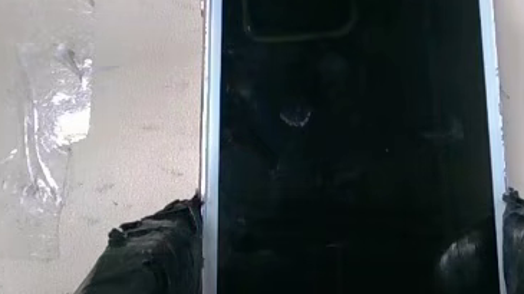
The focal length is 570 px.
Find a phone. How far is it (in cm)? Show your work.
Location: (346, 124)
Endpoints: (201, 142), (503, 142)
Apparent size = 503 - 201 = 302 px
Actual size ≈ 5.5 cm
Distance from the camera = focal length · actual size / apparent size = 570 · 5.5 / 302 = 10.4 cm
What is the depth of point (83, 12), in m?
0.119
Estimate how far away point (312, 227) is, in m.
0.099
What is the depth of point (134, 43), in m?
0.118
